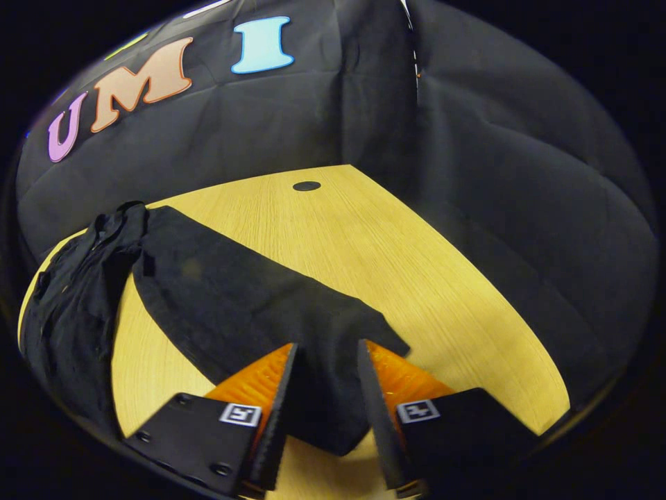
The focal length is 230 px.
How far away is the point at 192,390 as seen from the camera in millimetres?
105

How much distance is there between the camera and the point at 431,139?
618mm

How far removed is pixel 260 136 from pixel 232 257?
0.444m

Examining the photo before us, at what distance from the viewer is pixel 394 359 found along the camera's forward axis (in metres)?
0.106

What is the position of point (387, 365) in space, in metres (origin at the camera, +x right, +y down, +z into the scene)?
(0.029, 0.065, 0.100)

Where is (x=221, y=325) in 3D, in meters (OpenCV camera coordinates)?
(-0.089, 0.067, 0.158)

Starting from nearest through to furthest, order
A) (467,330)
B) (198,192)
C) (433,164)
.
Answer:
(467,330)
(198,192)
(433,164)

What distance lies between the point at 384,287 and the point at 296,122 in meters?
0.534

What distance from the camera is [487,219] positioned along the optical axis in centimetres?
55.9

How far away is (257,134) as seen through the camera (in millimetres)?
499

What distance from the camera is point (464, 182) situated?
588 millimetres

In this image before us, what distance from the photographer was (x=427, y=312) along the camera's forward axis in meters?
0.172

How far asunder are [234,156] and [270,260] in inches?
17.89

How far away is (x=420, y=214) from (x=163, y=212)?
0.781 metres

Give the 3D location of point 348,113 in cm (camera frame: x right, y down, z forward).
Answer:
(4.8, -42.7, 52.6)

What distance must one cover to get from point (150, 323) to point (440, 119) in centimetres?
84.9

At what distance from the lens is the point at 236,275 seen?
208 millimetres

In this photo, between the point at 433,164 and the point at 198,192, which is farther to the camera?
the point at 433,164

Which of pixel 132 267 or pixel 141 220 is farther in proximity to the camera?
pixel 141 220

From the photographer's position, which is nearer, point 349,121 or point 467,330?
point 467,330

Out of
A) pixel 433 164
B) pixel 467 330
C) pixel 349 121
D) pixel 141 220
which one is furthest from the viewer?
pixel 433 164

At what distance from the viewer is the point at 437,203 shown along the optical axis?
0.709m

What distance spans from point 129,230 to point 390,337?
0.430m
